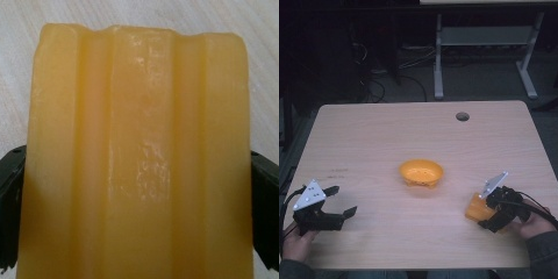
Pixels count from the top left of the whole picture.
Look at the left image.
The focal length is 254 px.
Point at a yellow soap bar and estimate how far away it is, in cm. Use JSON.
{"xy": [138, 152], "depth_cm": 7.0}
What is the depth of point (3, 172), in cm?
7.3
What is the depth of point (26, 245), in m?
0.071
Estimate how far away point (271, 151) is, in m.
0.110
